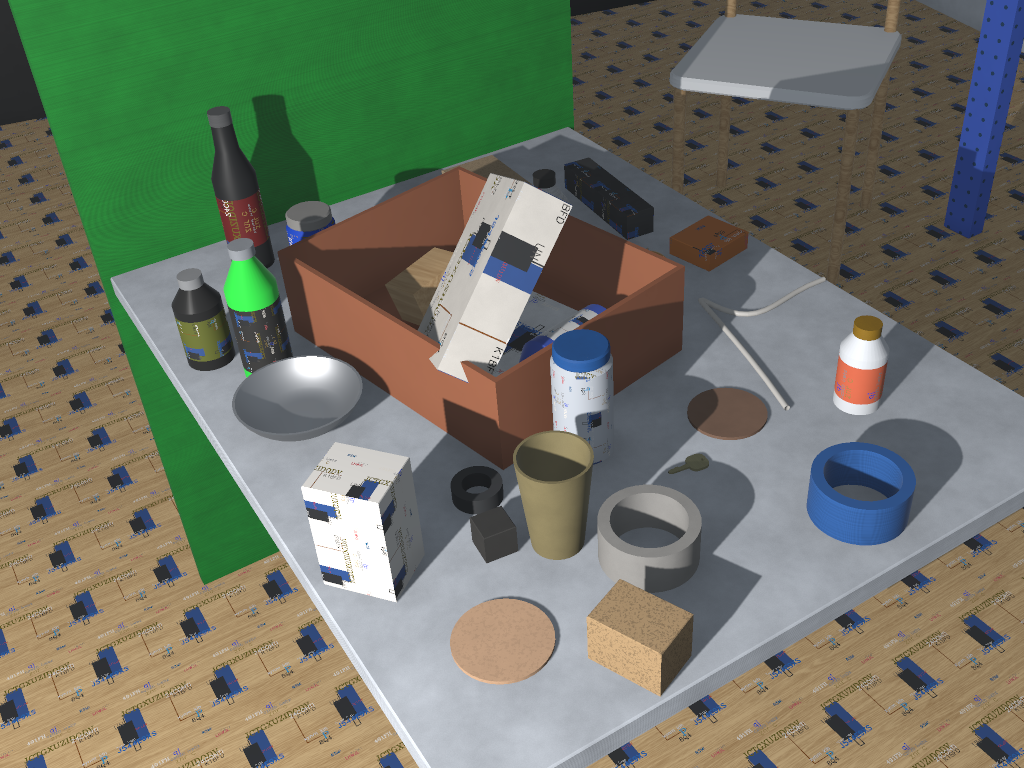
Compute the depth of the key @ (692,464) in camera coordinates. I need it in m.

1.21

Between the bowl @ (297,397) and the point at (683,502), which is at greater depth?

bowl @ (297,397)

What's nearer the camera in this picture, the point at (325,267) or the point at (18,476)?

point at (325,267)

